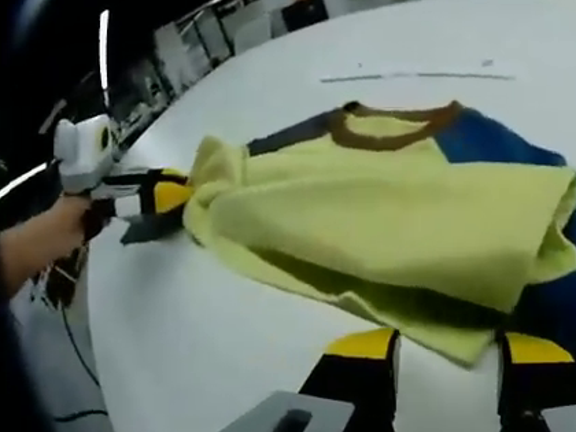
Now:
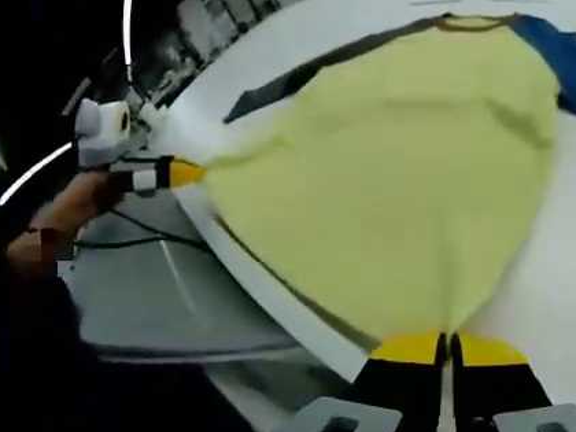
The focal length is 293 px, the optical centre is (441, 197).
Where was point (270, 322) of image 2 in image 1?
out of view
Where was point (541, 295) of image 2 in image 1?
out of view
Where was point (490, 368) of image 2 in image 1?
on the gripper
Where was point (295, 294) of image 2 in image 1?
out of view
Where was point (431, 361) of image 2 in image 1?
on the gripper
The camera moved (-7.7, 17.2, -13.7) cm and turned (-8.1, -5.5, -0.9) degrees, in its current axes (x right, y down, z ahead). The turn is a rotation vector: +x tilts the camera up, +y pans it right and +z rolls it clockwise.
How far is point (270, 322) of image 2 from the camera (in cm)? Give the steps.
In image 1: out of view, so can't triangulate
Depth: about 19.7 cm
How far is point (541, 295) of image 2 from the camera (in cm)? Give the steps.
In image 1: out of view, so can't triangulate
Depth: about 15.6 cm
